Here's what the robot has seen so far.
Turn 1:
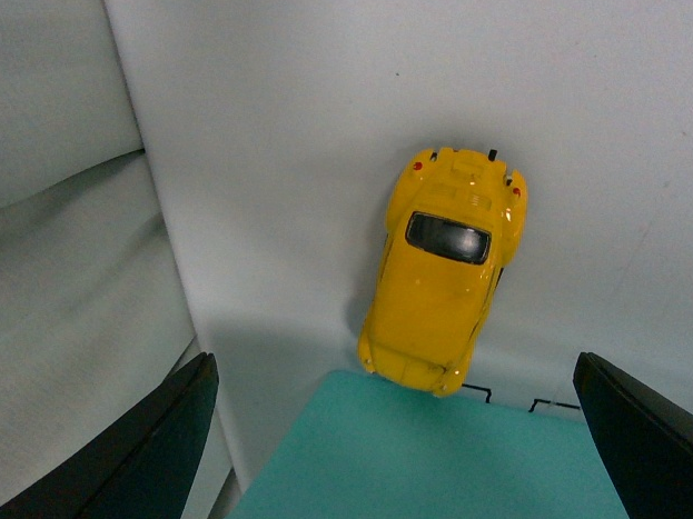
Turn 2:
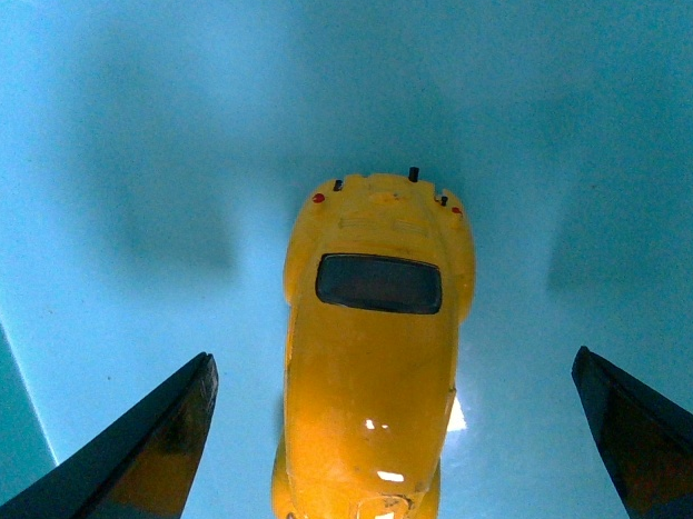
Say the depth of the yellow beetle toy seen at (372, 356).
Around 82 mm.
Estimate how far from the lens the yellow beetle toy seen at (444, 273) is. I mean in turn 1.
Around 141 mm.
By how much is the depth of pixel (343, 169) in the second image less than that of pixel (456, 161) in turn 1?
27 mm.
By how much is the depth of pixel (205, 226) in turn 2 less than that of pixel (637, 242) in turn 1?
29 mm.
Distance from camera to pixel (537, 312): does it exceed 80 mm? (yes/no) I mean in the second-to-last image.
Yes.
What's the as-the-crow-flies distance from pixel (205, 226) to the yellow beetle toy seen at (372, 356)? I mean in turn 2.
Around 68 mm.
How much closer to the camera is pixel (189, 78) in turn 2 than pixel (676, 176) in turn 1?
22 mm.
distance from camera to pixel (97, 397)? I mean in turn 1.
Around 188 mm.
